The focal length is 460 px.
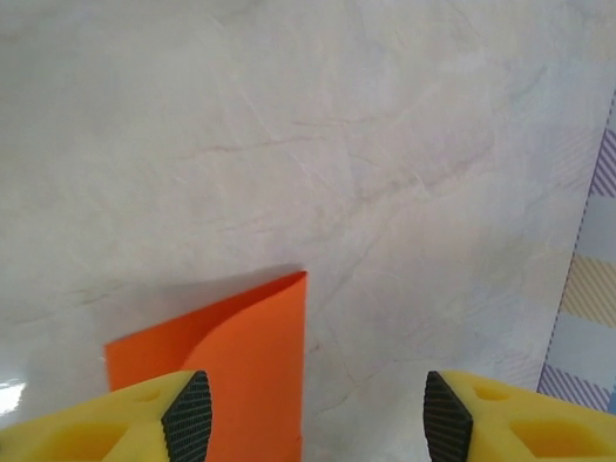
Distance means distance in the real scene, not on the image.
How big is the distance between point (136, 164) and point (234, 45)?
0.06 metres

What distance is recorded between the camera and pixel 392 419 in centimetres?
33.2

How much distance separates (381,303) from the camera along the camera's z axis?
0.28m

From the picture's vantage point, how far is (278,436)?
23.6 cm

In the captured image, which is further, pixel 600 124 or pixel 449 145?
pixel 600 124

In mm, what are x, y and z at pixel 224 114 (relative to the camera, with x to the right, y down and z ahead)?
(-30, -42, 167)

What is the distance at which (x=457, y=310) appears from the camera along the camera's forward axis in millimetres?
364

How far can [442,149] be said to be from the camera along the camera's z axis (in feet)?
0.93

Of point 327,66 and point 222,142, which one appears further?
point 327,66

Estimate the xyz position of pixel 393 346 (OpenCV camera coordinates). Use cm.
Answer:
(5.6, 7.6, 30.4)

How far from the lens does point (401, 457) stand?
36.2 cm

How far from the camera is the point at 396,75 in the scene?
231 mm

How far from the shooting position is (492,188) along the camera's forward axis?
13.85 inches

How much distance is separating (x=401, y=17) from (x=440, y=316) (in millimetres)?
215

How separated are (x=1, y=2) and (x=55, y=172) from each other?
0.146 ft

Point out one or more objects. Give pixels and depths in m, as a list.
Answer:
- paper [238, 372]: 0.200 m

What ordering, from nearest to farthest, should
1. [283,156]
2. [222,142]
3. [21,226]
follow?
[21,226]
[222,142]
[283,156]

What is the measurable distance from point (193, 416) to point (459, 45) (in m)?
0.26
